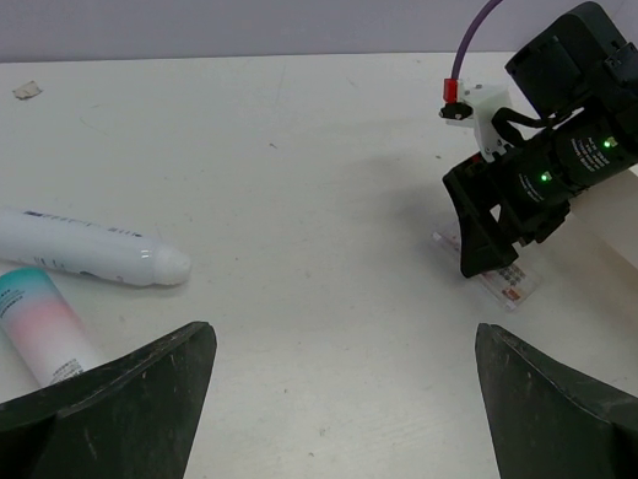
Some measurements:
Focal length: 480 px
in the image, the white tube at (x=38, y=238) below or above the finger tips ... above
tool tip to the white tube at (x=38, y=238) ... 13.8 inches
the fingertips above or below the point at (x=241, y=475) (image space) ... above
